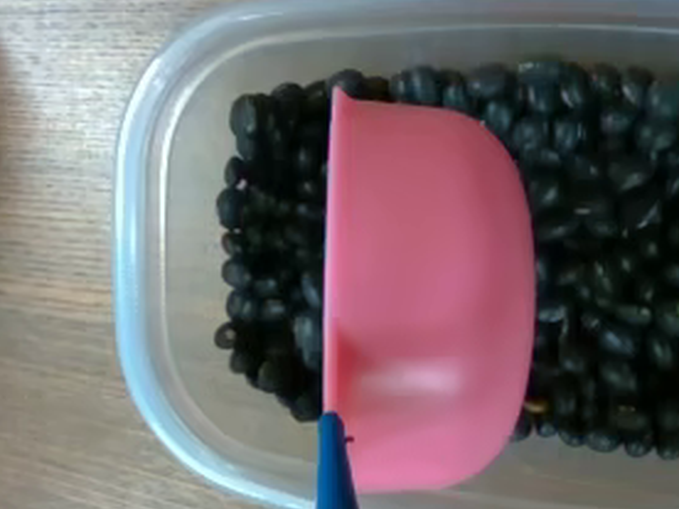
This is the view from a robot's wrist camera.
Q1. To set a sponge in the same half of the image as the part of the bowl at (567, 507), should the robot put it in the right or left half?
A1. right

Q2. Suppose the image is cut in two down the middle and only the right piece is saved. Is the part of the bowl at (567, 507) in the saved piece?
A2. yes

